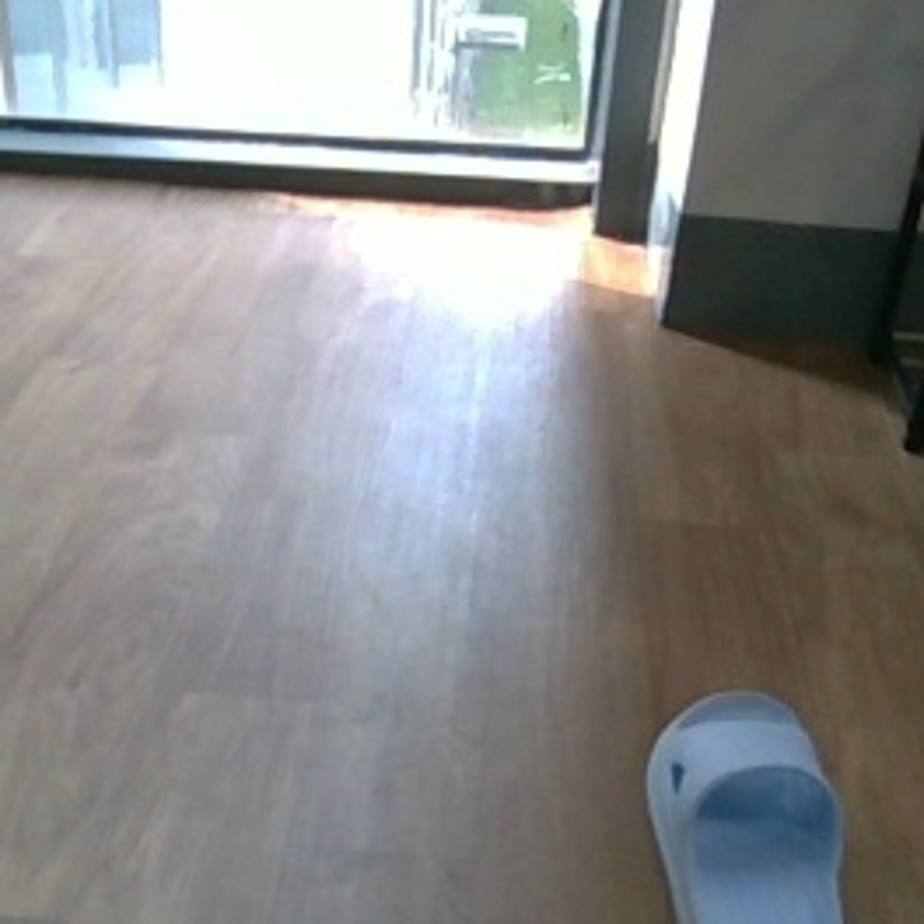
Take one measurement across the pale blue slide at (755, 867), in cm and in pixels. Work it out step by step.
Actual size ≈ 9.9 cm
Edges: (669, 889), (842, 846)
Size in the image = sqrt((842 - 669)^2 + (889 - 846)^2) = 178 px
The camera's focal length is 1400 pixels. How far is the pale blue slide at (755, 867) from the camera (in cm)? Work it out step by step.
Depth = focal length * actual size / size in the image = 1400 * 9.9 / 178 = 77.9 cm
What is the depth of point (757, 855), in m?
0.746
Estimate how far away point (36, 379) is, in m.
1.266
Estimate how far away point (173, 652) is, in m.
0.928
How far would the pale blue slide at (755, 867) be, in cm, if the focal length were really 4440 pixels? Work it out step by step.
Depth = focal length * actual size / size in the image = 4440 * 9.9 / 178 = 246.9 cm
